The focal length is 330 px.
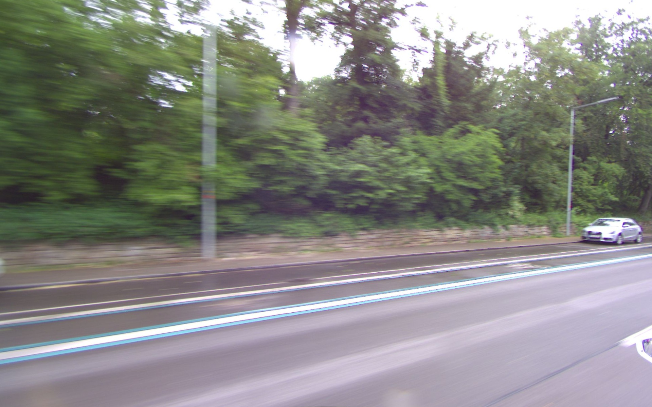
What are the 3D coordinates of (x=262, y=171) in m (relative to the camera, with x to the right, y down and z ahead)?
(-2.22, -1.12, 11.25)

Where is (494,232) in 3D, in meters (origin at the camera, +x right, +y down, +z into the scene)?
(9.40, 1.42, 18.88)

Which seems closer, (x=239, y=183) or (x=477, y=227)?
(x=239, y=183)

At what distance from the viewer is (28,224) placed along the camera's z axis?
8594mm

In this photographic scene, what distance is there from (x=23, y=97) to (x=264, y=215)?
7.24m

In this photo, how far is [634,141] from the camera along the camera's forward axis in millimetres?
25427

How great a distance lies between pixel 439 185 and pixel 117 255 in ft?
42.7

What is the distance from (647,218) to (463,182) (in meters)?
27.4

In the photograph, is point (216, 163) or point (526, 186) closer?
point (216, 163)

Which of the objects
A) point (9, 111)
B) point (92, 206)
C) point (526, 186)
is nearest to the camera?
point (9, 111)

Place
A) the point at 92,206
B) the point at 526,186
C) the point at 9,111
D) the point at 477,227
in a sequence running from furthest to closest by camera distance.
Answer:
the point at 526,186
the point at 477,227
the point at 92,206
the point at 9,111

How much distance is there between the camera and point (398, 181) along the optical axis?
14.3 m

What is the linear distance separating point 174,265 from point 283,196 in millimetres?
5967

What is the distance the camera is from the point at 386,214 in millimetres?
15235

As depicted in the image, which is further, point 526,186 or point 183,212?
point 526,186

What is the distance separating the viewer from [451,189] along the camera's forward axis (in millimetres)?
16210

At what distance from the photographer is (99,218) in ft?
30.6

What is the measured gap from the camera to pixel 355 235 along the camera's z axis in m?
13.9

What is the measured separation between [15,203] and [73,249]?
3.38m

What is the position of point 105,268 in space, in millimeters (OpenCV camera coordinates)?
(-5842, 1575, 8767)

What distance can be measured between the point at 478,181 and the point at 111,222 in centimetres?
1562

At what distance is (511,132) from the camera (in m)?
18.9

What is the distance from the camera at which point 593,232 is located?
722 inches
